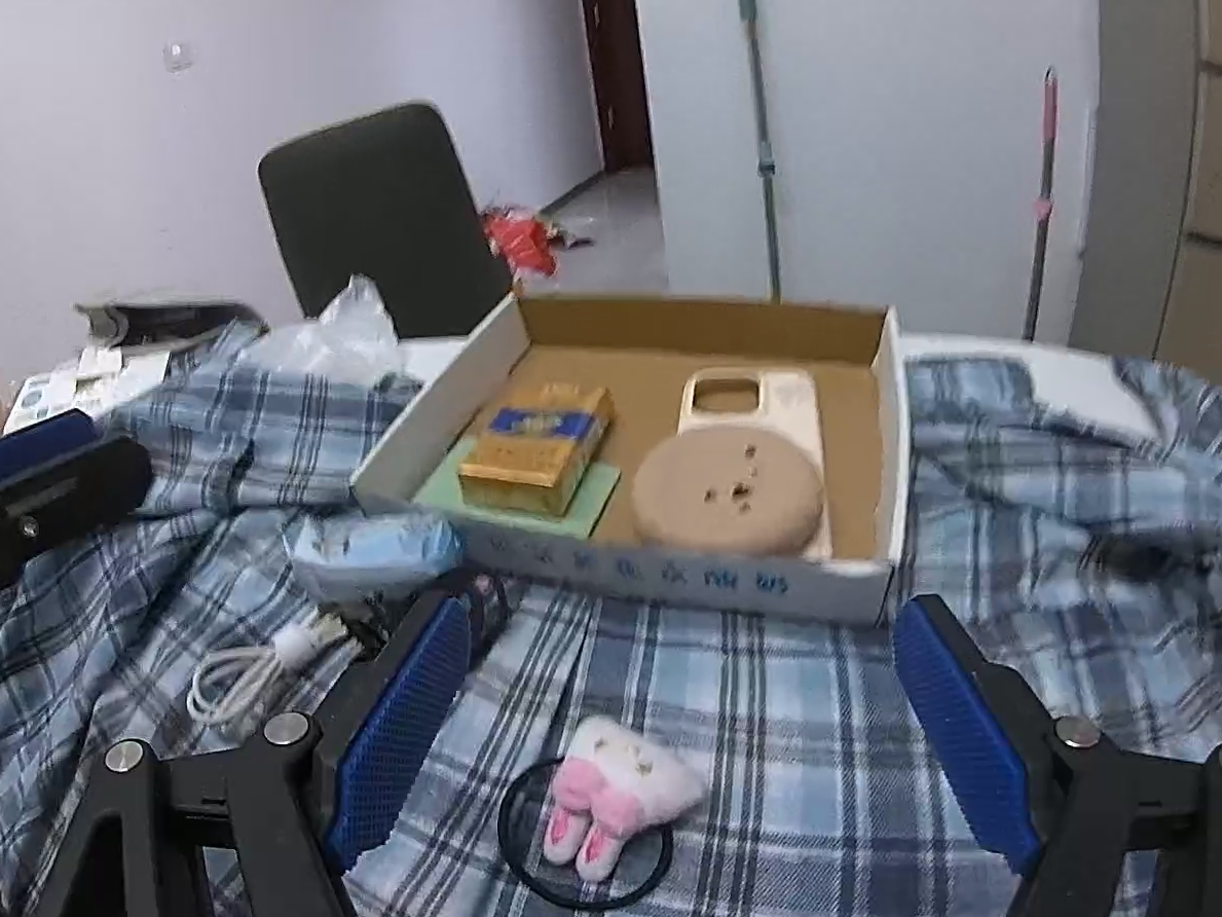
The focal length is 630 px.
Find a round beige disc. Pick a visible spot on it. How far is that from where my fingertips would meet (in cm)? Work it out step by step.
Where the fingertips would meet: pixel (680, 604), depth ~ 12.9 cm
Round beige disc: pixel (720, 487), depth ~ 26.0 cm
Forward = object depth - fingertip depth = 26.0 - 12.9 = 13.1 cm
Right of the fingertips ~ 1.8 cm
Down from the fingertips ~ -1.3 cm
Total distance = sqrt(forward**2 + right**2 + down**2) = sqrt(13.1**2 + 1.8**2 + (-1.3)**2) = 13.3 cm
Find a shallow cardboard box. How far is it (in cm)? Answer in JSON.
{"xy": [635, 349], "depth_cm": 39.4}
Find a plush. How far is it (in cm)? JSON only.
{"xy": [618, 784], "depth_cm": 16.3}
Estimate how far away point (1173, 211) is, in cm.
67.3
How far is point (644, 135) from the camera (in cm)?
375.6
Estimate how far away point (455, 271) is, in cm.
108.9
